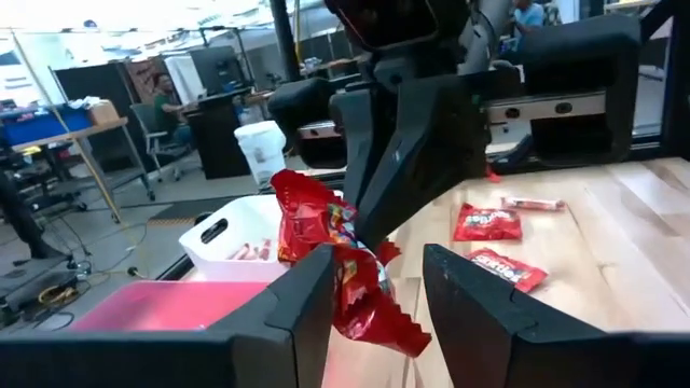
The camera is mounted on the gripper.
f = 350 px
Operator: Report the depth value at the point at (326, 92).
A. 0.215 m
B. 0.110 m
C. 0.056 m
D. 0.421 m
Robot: A.
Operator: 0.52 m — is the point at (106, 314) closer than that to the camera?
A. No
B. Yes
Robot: B.
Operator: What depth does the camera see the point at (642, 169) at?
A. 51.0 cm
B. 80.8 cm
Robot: A.
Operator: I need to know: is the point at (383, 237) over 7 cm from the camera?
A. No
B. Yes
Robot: B.
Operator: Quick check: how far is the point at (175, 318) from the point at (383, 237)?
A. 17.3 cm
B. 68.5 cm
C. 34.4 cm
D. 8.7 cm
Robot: C.
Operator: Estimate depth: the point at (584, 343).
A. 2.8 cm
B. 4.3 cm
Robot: B.
